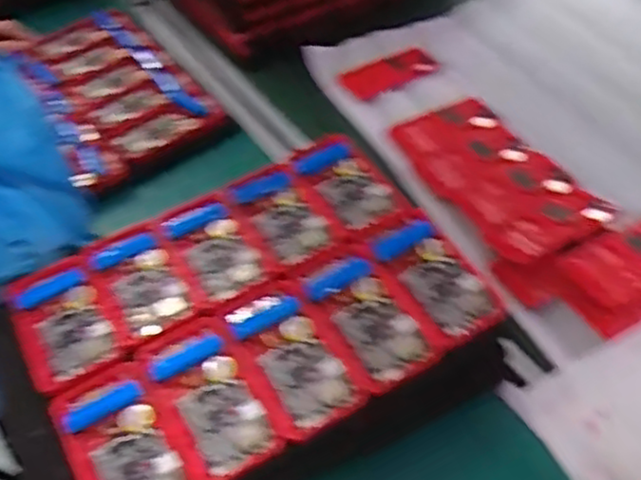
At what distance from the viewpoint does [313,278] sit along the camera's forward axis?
0.564 meters

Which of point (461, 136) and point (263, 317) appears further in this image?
point (461, 136)

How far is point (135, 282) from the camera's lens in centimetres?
58.4

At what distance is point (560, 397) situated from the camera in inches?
20.52

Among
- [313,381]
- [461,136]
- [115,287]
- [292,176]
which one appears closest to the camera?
[313,381]

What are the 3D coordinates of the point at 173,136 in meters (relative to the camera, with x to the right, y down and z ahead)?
(-0.160, -0.114, 0.801)

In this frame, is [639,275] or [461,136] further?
[461,136]

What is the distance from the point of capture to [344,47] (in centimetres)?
87.0

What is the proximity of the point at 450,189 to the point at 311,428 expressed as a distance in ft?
1.004

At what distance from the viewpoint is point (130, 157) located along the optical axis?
0.788m

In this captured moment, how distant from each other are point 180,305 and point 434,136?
0.341 meters

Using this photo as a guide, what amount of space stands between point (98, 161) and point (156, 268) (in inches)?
9.58

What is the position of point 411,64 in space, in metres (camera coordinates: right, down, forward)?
(0.109, -0.211, 0.863)

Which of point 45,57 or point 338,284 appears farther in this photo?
point 45,57

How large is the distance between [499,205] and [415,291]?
184 millimetres

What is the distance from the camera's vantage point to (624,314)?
1.901 feet

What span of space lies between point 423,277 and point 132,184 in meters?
0.366

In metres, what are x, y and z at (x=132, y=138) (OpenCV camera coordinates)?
(-0.204, -0.110, 0.799)

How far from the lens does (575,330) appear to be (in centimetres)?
57.3

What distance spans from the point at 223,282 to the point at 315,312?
0.267 feet

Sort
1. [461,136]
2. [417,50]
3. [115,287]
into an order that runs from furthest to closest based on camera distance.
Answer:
1. [417,50]
2. [461,136]
3. [115,287]

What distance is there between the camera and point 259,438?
1.604ft

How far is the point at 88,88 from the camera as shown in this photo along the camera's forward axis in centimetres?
87.1
